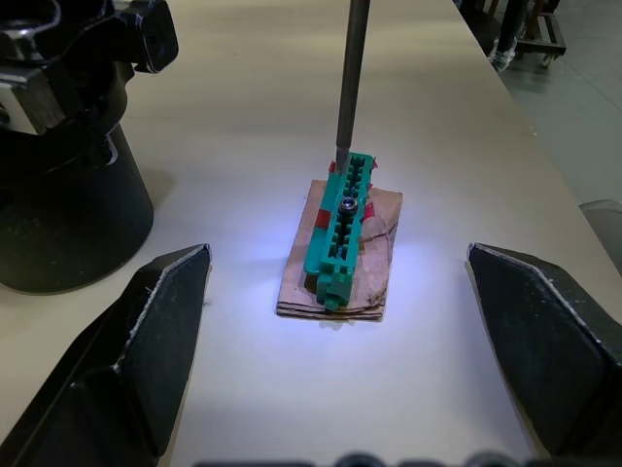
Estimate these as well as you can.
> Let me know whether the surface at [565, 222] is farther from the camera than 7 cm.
yes
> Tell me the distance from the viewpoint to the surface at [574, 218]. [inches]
4.8 in
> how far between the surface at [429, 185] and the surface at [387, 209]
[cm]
2.5 cm
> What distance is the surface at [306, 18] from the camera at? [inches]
9.2 in
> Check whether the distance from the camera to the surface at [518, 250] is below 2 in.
no
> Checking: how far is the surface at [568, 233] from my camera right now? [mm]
118 mm
